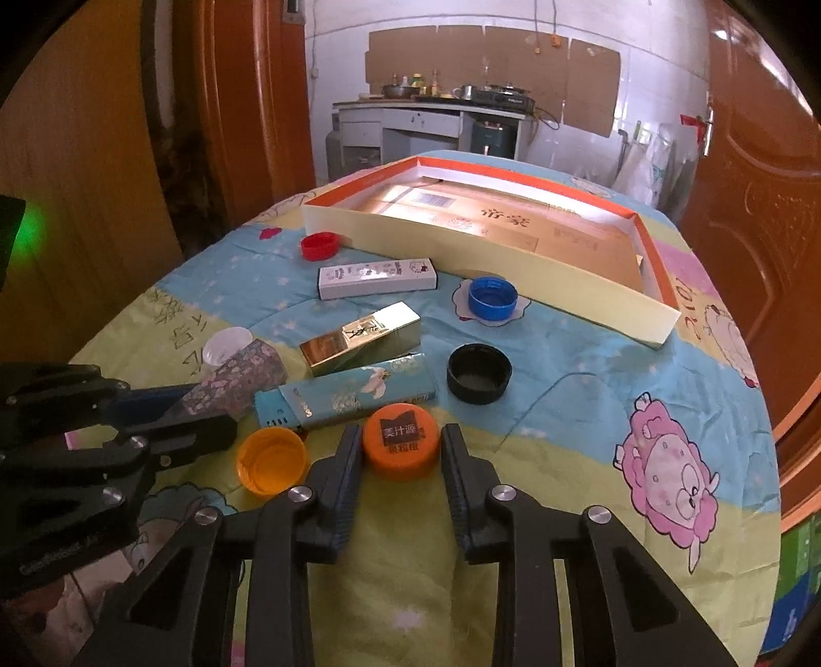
Jaw opening for the black cap at (x=480, y=369), in mm? No need to be exact. Answer in a sentence. In reality, the black cap at (x=480, y=369) is 29 mm wide.
quick check: the box at (x=468, y=246) or the black cap at (x=480, y=369) closer to cam? Answer in a sentence. For the box at (x=468, y=246) versus the black cap at (x=480, y=369), closer to the camera is the black cap.
Is it the red cap at (x=320, y=246) or the round orange bottle cap at (x=400, y=438) that's farther from the camera? Answer in a sentence. Of the pair the red cap at (x=320, y=246) and the round orange bottle cap at (x=400, y=438), the one farther out is the red cap.
